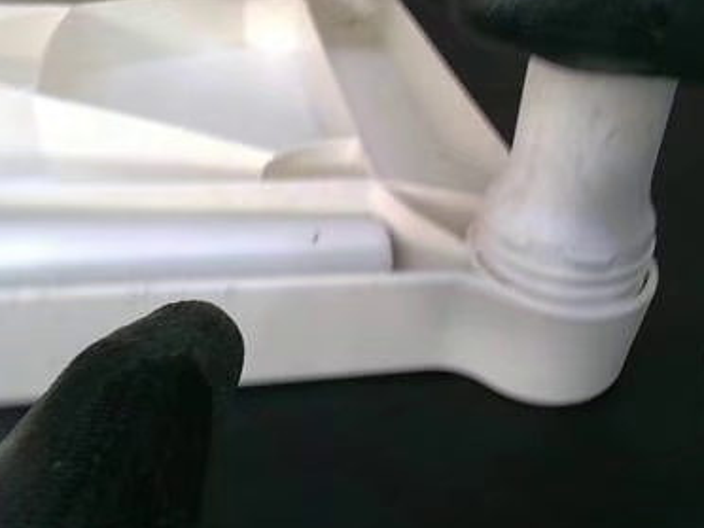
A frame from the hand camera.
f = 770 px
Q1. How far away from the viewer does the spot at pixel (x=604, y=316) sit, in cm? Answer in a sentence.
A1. The spot at pixel (x=604, y=316) sits about 20.5 cm away.

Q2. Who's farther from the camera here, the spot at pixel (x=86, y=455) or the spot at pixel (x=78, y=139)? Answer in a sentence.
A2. The spot at pixel (x=78, y=139) is the farther one.

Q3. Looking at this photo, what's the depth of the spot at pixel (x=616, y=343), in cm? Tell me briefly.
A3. About 21.4 cm.

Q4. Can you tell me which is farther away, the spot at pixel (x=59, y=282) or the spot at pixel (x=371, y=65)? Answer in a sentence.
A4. My answer is the spot at pixel (x=371, y=65).

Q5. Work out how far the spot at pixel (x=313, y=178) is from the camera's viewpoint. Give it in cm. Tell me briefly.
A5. Close to 24.7 cm.

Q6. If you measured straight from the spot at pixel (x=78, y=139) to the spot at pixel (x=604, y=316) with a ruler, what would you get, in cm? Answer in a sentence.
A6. I'd say 18.3 cm.

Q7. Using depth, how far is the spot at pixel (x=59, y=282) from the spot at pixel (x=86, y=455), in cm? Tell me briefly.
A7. About 15.9 cm.

